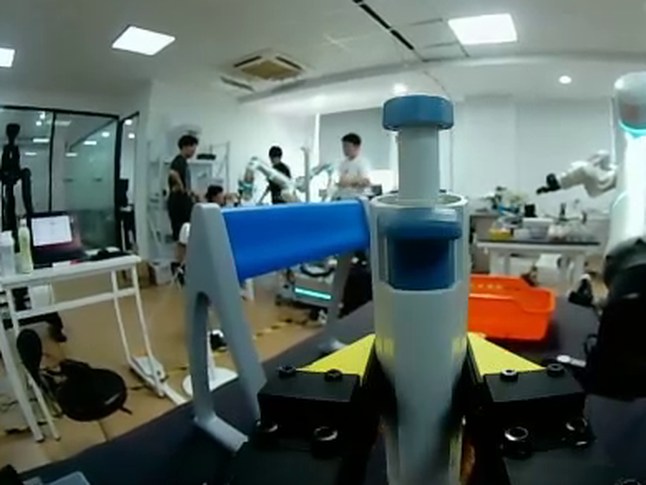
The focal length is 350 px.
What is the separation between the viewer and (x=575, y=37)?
2.384m

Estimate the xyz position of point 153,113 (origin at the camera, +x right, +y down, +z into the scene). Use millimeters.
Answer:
(-2482, -1658, 4318)

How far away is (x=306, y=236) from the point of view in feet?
1.334

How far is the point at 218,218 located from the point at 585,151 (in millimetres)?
5450

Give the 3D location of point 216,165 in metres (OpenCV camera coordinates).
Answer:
(-1.677, -1.120, 5.184)

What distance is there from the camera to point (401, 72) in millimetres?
3914

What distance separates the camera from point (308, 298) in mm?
3046

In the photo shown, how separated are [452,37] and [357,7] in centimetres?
111.8

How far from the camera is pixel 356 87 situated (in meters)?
4.649

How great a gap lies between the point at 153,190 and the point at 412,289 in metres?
4.962

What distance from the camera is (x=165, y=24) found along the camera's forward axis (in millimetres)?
2697

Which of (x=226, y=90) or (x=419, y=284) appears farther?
(x=226, y=90)

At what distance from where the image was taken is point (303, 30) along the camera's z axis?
3051 millimetres

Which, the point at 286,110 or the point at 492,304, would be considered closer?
the point at 492,304

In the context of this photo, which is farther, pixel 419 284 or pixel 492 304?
pixel 492 304

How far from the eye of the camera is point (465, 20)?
251.2 centimetres

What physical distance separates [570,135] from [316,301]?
430.3cm

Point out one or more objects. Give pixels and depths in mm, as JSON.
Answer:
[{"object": "pipette", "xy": [419, 273], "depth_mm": 83}]
